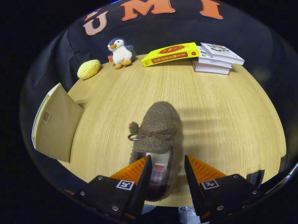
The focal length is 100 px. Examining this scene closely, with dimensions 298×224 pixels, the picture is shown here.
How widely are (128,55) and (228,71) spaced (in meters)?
0.499

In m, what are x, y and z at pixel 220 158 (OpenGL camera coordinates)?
(0.148, -0.116, -0.156)

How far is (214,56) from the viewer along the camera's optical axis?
0.875 feet

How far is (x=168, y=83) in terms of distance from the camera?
13.22 inches

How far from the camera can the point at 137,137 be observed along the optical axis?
0.163 m

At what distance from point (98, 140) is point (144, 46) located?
0.693 meters

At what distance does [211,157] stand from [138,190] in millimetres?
178

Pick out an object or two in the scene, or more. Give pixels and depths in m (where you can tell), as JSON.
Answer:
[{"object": "brown fuzzy shoe", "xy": [158, 130], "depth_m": 0.161}, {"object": "yellow round plush", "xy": [89, 69], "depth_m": 0.504}, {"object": "small pompom", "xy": [133, 127]}, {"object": "tan storage box", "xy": [55, 127]}, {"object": "wooden table", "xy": [220, 124], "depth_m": 0.204}, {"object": "penguin toy", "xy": [121, 52], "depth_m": 0.450}]

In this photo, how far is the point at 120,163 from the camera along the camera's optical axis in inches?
8.41

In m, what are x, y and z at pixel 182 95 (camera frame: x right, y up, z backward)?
(0.098, 0.056, -0.288)

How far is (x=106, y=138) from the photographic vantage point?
0.873ft

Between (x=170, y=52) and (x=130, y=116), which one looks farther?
(x=170, y=52)

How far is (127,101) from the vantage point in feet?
1.088

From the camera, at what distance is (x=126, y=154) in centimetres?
22.5

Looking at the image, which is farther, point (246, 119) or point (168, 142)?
point (246, 119)

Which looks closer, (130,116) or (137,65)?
(130,116)

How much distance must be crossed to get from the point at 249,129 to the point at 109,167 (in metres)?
0.388

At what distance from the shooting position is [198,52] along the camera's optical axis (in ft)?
0.971
